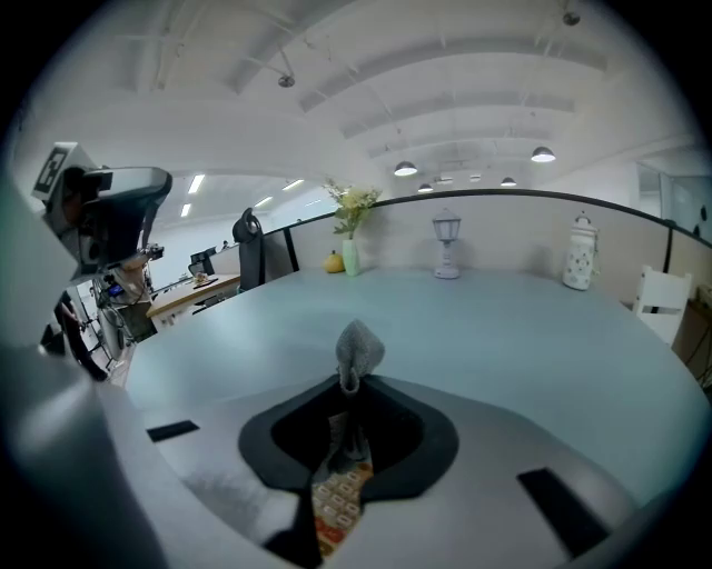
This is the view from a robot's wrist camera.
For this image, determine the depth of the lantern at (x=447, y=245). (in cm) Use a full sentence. The lantern at (x=447, y=245) has a depth from the camera of 42.2 cm.
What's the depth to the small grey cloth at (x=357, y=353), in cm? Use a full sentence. The z-distance from the camera to the small grey cloth at (x=357, y=353) is 10.3 cm.
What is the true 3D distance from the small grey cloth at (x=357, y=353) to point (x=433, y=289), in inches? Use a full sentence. Measured in 3D, the distance from the small grey cloth at (x=357, y=353) to point (x=433, y=289) is 13.3 in.
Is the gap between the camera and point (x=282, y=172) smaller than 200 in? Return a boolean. true
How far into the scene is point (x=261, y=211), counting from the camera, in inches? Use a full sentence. Looking through the camera, point (x=261, y=211) is about 212.8 in away.
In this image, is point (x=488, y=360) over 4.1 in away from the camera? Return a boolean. true
